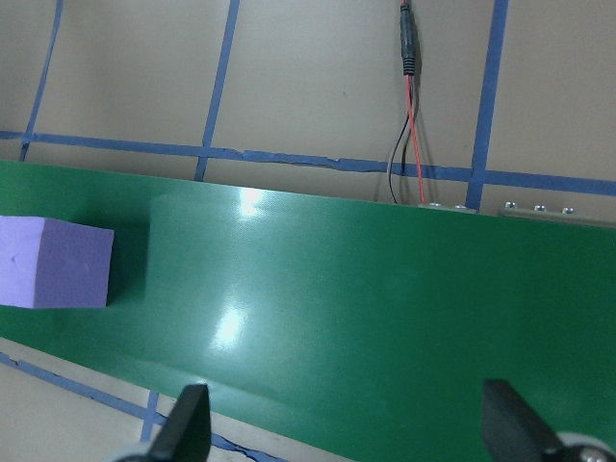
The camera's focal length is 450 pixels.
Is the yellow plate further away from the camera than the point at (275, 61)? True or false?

Can't see any yellow plate

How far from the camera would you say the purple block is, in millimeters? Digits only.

299

